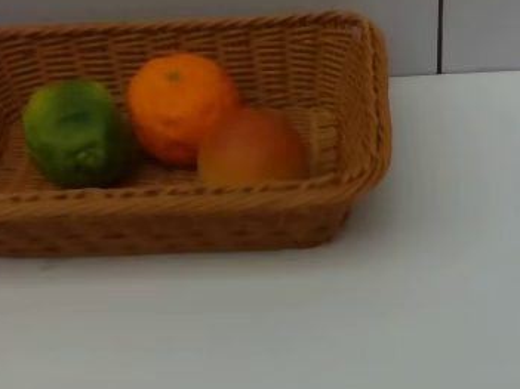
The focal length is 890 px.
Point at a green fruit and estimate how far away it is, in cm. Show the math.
Pixel: (76, 133)
Opposite edges: (29, 152), (127, 118)
Size in the image = sqrt((127 - 29)^2 + (152 - 118)^2) = 104 px
Actual size ≈ 6.3 cm
Depth = focal length * actual size / size in the image = 890 * 6.3 / 104 = 53.9 cm
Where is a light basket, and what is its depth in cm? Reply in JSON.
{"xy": [138, 227], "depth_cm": 51.5}
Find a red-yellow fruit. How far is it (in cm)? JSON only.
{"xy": [251, 145], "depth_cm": 51.9}
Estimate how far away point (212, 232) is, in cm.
52.6
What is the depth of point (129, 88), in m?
0.577
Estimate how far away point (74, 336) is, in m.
0.509
